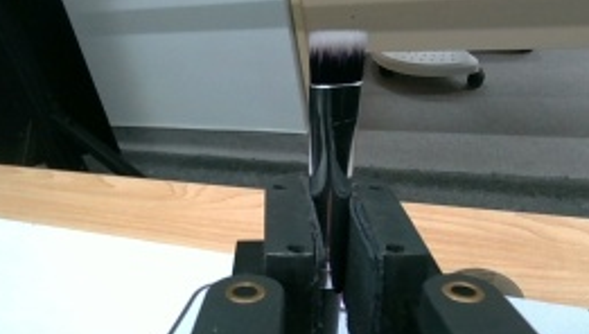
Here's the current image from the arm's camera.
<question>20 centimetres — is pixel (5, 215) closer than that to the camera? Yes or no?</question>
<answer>no</answer>
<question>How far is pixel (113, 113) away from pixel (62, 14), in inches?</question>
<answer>17.9 inches</answer>
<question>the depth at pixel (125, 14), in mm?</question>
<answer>1482 millimetres</answer>
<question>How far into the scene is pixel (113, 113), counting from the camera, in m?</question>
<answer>1.725 metres</answer>
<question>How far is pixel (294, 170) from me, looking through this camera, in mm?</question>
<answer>1509 millimetres</answer>
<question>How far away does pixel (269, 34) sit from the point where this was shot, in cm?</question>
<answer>138.5 centimetres</answer>
